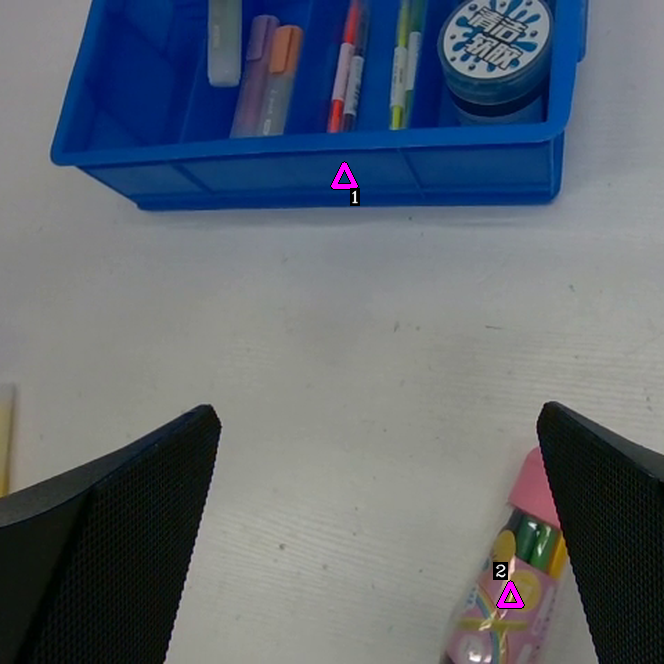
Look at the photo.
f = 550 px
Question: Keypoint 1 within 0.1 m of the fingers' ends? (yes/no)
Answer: no

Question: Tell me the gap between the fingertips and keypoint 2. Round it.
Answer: roughly 0.17 m

